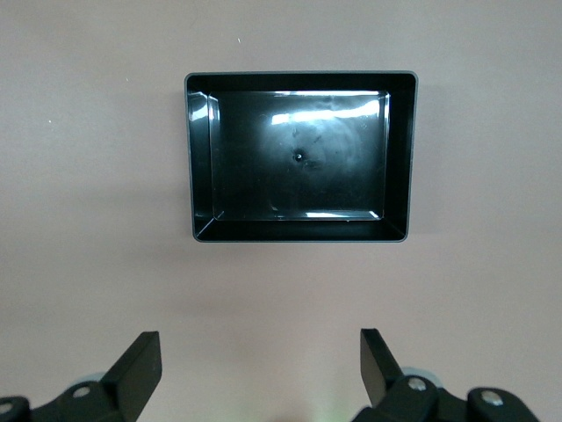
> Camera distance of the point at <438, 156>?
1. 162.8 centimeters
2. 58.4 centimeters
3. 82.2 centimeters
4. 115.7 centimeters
2.
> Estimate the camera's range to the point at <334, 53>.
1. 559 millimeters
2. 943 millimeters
1.
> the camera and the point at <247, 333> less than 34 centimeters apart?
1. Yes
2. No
2.
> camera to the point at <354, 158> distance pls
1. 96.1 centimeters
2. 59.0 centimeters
2.
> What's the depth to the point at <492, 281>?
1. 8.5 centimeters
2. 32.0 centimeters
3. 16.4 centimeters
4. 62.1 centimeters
4.
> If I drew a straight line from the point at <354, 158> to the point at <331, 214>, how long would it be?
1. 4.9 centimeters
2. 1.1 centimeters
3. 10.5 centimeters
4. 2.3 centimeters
3.
